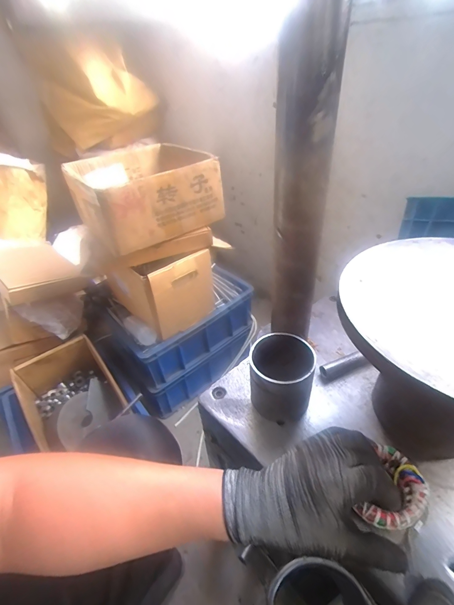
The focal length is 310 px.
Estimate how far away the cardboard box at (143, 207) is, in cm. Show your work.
Edges: (77, 211), (221, 173)
Real size ≈ 34.2 cm
Apparent size = √((221 − 77)² + (211 − 173)²) = 149 px
Depth = focal length × real size ÷ apparent size = 310 × 34.2 ÷ 149 = 71.2 cm
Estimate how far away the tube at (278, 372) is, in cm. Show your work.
Edges: (282, 332), (282, 424)
Real size ≈ 13.0 cm
Apparent size = 424 − 332 = 92 px
Depth = focal length × real size ÷ apparent size = 310 × 13.0 ÷ 92 = 43.8 cm
